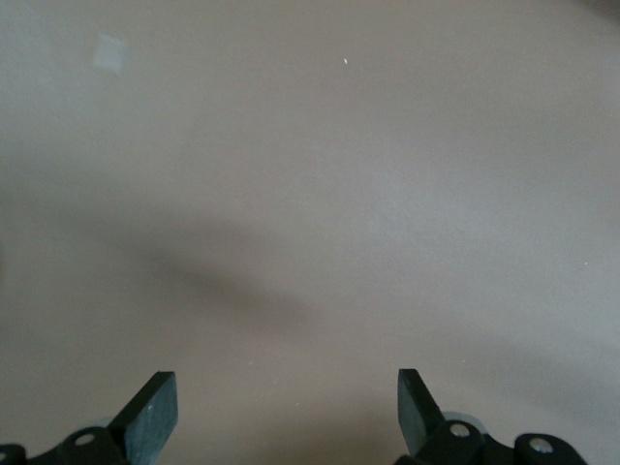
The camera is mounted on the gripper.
### Can you tell how far pixel (299, 416) is from the camera?
378 mm

### What's the distance from my viewpoint to pixel (311, 186)?
359 mm

### Estimate the distance that separates pixel (519, 418) and pixel (348, 93).
383 mm

